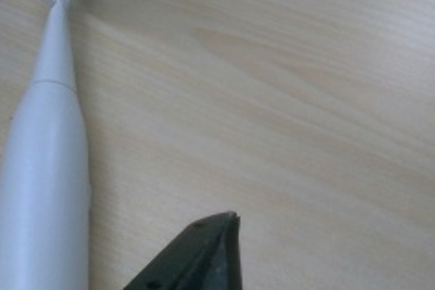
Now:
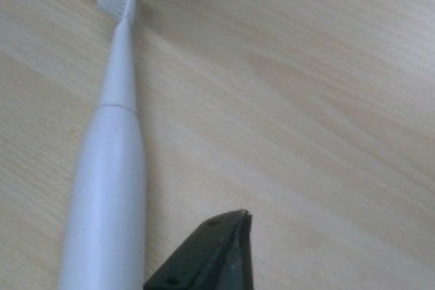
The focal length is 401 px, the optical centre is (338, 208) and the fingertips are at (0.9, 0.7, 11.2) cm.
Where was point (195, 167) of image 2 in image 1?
[143, 141]
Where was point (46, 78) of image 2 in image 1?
out of view
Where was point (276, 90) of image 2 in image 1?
[225, 60]
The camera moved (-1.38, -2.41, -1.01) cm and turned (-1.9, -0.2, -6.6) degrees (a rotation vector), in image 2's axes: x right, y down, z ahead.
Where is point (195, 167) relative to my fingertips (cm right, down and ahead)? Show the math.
Same point in image 1: (143, 141)
Lens distortion: small
Without the rotation = (143, 141) rotated by (1.9, 0.2, 6.6) degrees = (153, 105)
Shift in y = 105 - 167 = -62 px
Pixels from centre = 105 - 208 = -103 px
Depth = (focal length * move down - pixels from centre * move ahead) / shift = (401 * (-2.41) - (-103) * (-1.01)) / (-62) = (-966.41 - 104.03) / (-62) = -1070.44 / (-62) = 17.3 cm
Right of the camera = (x - centre x) * depth / focal length = (195 - 338) * 17.3 / 401 = -6.2 cm
Down from the camera = (y - centre y) * depth / focal length = (167 - 208) * 17.3 / 401 = -1.8 cm
Offset = (right, down, depth) - fingertips = (-6.2, -1.8, 17.3) - (0.9, 0.7, 11.2) = (-7.1, -2.5, 6.1) cm
Would closing now pinch that exact spot? no
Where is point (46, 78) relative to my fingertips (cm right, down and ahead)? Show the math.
Same point in image 1: out of view, so can't triangulate
Depth by eye ~ 18.2 cm
Right of the camera ~ -13.4 cm
Down from the camera ~ -6.0 cm
Offset = (right, down, depth) - fingertips = (-13.4, -6.0, 18.2) - (0.9, 0.7, 11.2) = (-14.3, -6.7, 7.0) cm
Would closing now pinch that exact spot? no
